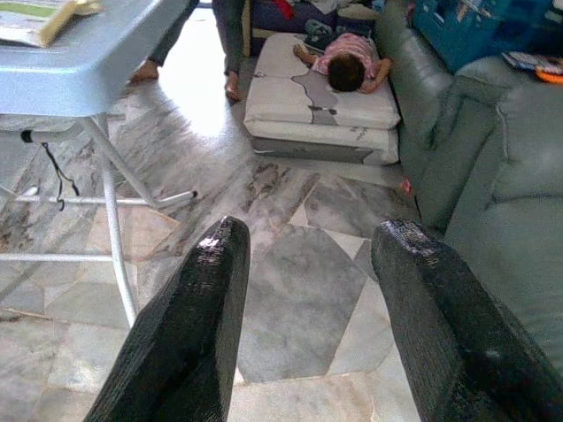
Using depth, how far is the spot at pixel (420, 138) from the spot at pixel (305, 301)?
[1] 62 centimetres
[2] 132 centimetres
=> 1
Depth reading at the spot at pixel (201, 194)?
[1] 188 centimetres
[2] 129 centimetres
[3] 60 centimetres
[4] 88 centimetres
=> 2
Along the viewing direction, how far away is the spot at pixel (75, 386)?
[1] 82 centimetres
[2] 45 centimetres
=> 1
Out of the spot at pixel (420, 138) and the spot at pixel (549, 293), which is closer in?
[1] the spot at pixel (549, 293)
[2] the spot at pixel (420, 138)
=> 1
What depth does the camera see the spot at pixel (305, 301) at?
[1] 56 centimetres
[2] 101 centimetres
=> 2
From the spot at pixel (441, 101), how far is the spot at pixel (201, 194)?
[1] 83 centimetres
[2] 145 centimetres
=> 1
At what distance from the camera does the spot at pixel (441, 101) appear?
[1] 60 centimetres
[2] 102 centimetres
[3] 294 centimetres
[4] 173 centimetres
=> 2
